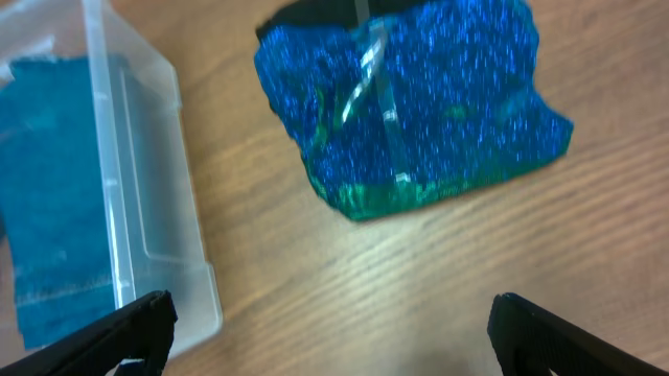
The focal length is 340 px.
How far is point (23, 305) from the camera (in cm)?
34.6
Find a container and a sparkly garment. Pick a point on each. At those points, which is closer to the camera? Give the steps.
Container: at (94, 266), depth ≈ 34.0 cm
Sparkly garment: at (419, 119), depth ≈ 27.8 cm
Comparison: 27.8 < 34.0
Answer: sparkly garment
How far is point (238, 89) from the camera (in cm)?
41.1
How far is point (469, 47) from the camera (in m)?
0.271
